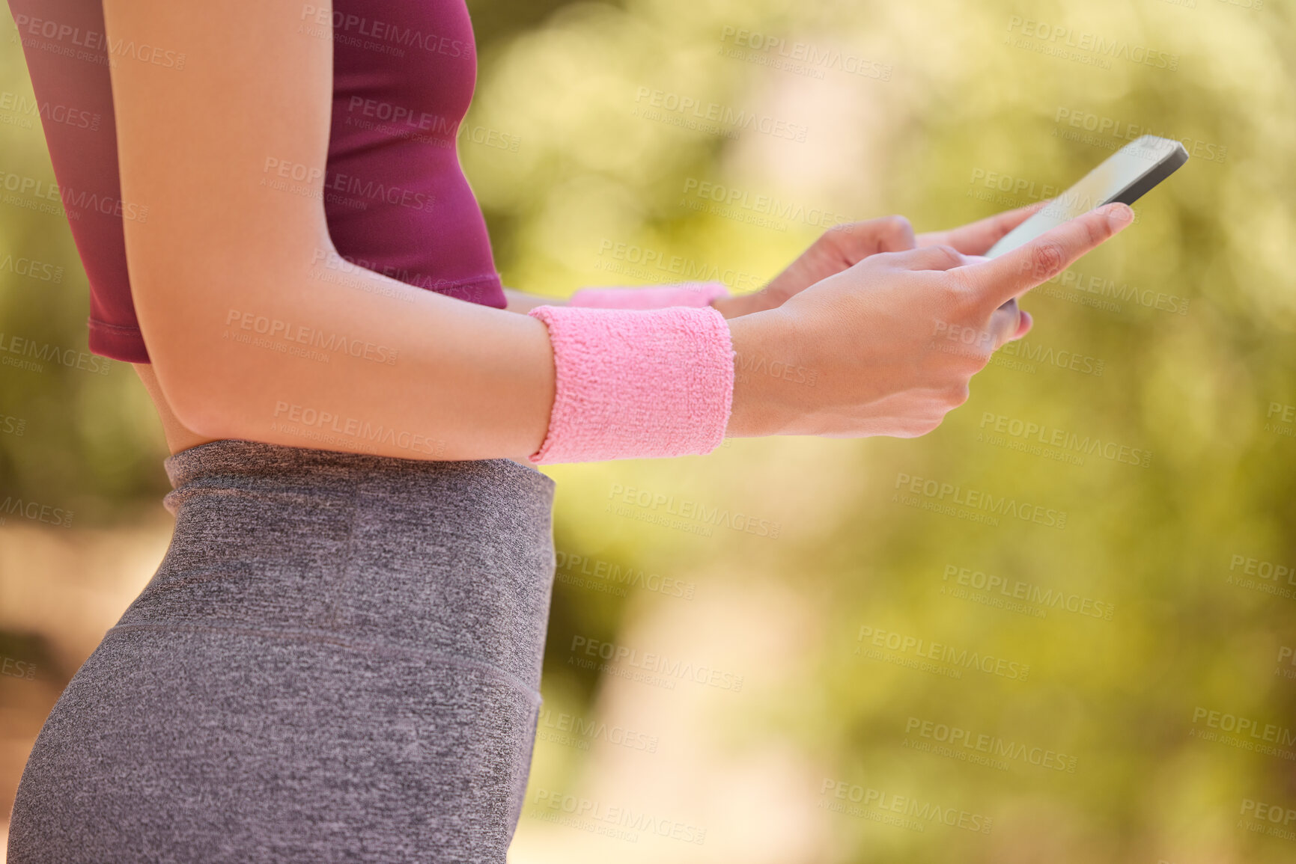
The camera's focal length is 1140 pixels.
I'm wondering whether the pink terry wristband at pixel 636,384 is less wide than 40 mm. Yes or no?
no
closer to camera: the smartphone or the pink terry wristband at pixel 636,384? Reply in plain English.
Weighing the smartphone against the pink terry wristband at pixel 636,384 for camera distance, the nearer is the pink terry wristband.
